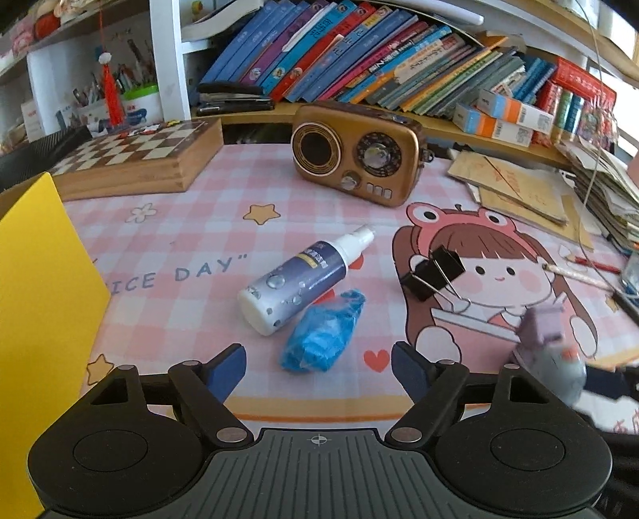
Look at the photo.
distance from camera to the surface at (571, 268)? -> Approx. 24.7 centimetres.
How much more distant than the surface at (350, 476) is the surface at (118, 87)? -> Approx. 40.2 centimetres.
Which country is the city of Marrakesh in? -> Morocco
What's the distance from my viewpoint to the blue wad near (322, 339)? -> Approx. 15.4 centimetres.
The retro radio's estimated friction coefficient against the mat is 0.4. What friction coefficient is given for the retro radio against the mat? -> 0.4
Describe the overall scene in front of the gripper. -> The gripper faces a cluttered desk covered with a pink checked mat that has a cartoon girl printed on it. A retro radio, a bottle, a binder clip and a chessboard case sit on the desk. Behind them are shelves holding a row of books and other small items.
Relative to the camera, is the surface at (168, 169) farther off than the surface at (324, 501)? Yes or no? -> Yes.
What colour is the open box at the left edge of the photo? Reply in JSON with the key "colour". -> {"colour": "yellow"}
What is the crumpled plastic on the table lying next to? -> It is lying next to a spray bottle.
